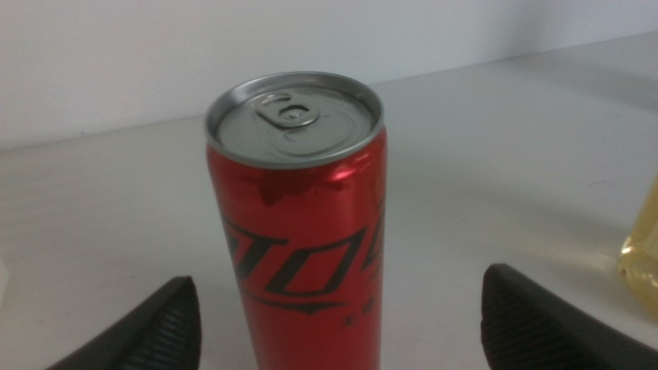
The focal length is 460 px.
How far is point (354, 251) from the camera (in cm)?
14.5
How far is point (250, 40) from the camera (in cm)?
43.6
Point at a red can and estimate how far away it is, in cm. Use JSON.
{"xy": [298, 215], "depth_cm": 12.9}
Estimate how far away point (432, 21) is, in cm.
47.5
